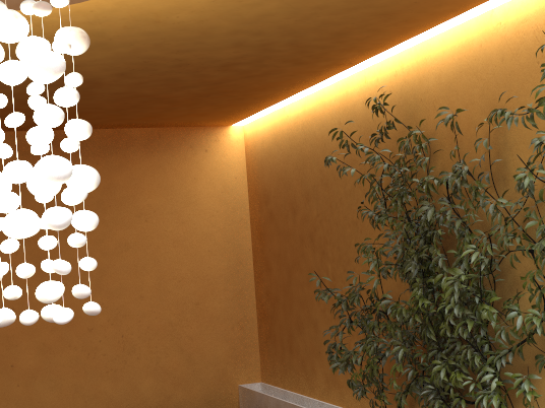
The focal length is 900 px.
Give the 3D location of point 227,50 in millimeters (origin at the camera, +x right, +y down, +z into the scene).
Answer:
(-288, -965, 5749)

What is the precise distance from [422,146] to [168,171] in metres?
3.88

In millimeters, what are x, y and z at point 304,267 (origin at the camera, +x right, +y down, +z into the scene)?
(278, 557, 7894)

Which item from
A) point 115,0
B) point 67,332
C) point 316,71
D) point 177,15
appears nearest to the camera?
point 115,0

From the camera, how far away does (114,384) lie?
8460 millimetres

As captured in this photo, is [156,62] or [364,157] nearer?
[156,62]

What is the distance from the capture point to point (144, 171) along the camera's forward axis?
8.73 m

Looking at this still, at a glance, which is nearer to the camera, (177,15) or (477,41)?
(177,15)

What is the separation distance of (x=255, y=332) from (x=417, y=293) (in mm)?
3992

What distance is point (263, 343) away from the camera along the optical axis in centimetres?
890

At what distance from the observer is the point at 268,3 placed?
4.76 meters

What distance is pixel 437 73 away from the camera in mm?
5842

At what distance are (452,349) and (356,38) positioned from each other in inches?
78.7

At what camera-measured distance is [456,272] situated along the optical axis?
16.4 ft

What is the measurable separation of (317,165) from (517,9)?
2.73 metres

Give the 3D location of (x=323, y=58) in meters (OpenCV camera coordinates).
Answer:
(0.34, -0.98, 6.25)

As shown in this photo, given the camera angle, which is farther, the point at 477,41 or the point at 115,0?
the point at 477,41

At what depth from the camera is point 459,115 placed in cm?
564

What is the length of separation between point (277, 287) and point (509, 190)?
365cm

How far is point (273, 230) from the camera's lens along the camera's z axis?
8.54 m

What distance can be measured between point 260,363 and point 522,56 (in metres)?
4.84

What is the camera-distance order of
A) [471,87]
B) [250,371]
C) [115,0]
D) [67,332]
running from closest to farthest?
[115,0] < [471,87] < [67,332] < [250,371]

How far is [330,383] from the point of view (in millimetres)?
7492
